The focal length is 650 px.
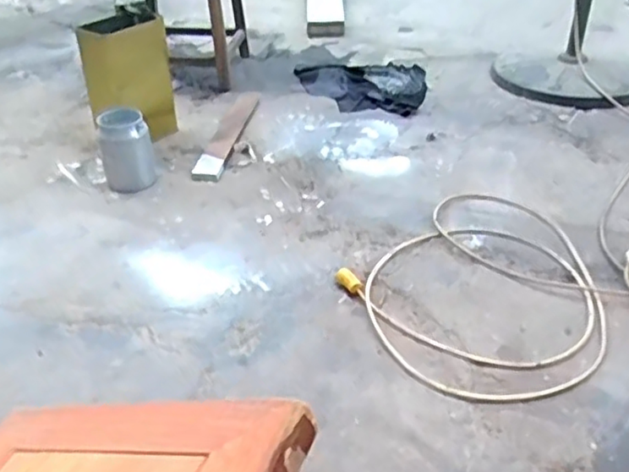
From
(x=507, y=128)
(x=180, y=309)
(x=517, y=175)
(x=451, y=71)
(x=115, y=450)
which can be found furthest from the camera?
(x=451, y=71)

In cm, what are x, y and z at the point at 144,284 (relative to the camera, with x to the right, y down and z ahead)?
(-26.0, 7.5, 100.4)

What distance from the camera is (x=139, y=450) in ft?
1.13

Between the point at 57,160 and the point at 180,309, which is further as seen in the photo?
the point at 57,160

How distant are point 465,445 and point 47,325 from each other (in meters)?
0.59

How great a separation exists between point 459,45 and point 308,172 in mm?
801

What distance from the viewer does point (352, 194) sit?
4.078 ft

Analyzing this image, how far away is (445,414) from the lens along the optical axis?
32.05 inches

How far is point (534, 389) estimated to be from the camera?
835 millimetres

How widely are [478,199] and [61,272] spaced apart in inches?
28.88

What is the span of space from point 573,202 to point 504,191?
5.02 inches

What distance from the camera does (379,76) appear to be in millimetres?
1684

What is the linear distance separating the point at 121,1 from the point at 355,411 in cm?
97.6

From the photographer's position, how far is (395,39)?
6.286 ft

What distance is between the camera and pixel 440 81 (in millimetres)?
1669

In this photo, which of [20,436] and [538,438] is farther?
[538,438]

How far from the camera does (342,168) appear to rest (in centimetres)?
132.7

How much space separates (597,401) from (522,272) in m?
0.27

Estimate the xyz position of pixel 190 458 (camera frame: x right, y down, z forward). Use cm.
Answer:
(-6.1, 11.0, 32.4)

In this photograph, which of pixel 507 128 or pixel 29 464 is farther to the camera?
pixel 507 128

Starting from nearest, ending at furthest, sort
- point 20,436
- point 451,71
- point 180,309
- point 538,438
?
1. point 20,436
2. point 538,438
3. point 180,309
4. point 451,71

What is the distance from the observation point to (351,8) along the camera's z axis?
6.780 feet

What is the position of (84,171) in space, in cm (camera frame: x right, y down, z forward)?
(-45.4, -12.7, 128.9)
